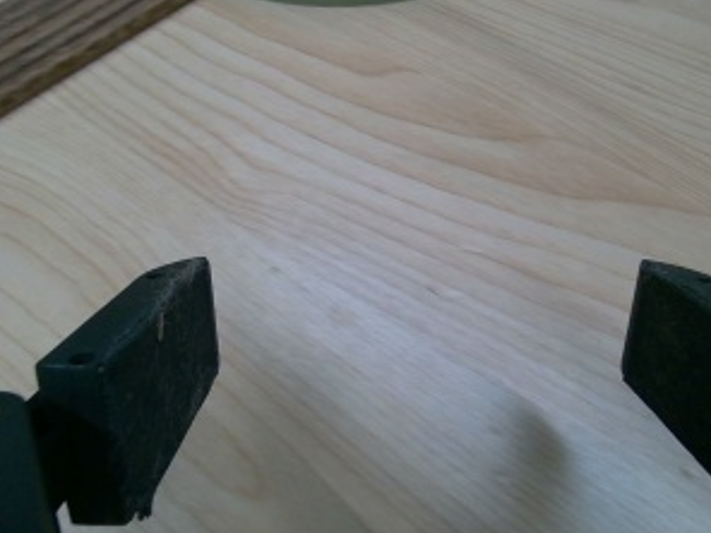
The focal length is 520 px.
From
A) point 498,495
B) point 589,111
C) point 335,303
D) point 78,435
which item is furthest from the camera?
point 589,111

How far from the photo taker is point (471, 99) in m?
0.17

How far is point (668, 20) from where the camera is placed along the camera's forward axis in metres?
0.20

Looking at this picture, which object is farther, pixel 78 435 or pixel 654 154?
pixel 654 154

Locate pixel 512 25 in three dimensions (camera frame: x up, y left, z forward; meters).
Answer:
(0.092, -0.060, 0.195)

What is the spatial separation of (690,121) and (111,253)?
0.18m

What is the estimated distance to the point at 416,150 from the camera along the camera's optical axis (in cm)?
15.8

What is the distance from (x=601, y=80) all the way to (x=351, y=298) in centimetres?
12.4

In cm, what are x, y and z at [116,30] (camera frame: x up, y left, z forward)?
(8.1, 8.1, 18.1)

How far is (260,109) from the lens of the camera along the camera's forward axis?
0.546 feet

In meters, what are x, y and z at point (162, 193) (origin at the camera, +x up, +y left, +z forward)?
(0.020, 0.054, 0.147)

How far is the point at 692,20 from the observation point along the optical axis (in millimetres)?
202

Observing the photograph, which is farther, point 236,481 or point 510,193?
point 510,193

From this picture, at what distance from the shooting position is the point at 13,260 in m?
0.13

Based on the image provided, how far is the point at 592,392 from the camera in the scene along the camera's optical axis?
118 mm

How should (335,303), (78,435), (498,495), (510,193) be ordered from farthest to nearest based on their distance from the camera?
(510,193), (335,303), (498,495), (78,435)

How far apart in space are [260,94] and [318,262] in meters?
0.07

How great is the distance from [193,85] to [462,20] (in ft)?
0.34

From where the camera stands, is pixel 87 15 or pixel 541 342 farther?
pixel 87 15

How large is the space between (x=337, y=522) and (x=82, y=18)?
7.16 inches

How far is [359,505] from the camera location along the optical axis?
0.10 meters

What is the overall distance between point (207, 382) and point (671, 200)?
138 mm

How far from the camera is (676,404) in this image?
81 mm
